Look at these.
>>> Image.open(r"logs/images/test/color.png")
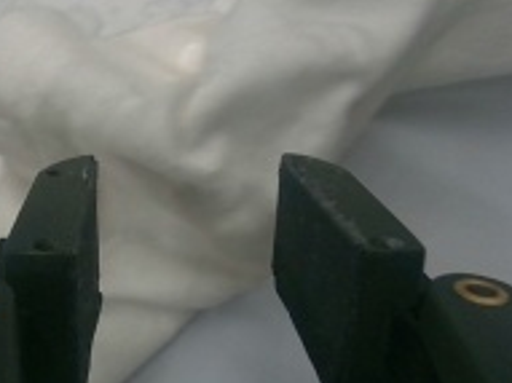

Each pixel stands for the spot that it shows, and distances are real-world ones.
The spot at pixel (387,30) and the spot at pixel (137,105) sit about 6 cm from each other.
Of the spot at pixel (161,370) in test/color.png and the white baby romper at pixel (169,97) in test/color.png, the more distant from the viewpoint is the spot at pixel (161,370) in test/color.png.
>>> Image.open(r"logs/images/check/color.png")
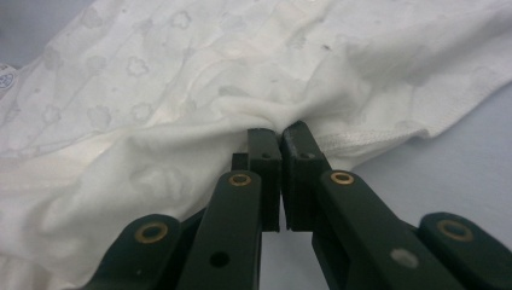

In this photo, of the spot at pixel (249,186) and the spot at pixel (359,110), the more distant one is the spot at pixel (359,110).
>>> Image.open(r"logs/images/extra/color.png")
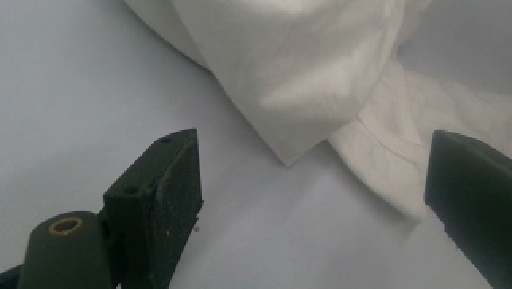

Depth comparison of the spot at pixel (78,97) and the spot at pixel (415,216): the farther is the spot at pixel (415,216).
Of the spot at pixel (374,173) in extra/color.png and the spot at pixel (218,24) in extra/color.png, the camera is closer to the spot at pixel (218,24) in extra/color.png.
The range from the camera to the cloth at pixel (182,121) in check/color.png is 10 cm.
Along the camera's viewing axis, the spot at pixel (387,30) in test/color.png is 14 cm out.
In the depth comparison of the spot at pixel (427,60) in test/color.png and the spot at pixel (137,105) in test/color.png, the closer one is the spot at pixel (137,105) in test/color.png.
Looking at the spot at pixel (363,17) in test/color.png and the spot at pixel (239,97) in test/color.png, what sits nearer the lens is the spot at pixel (239,97) in test/color.png.
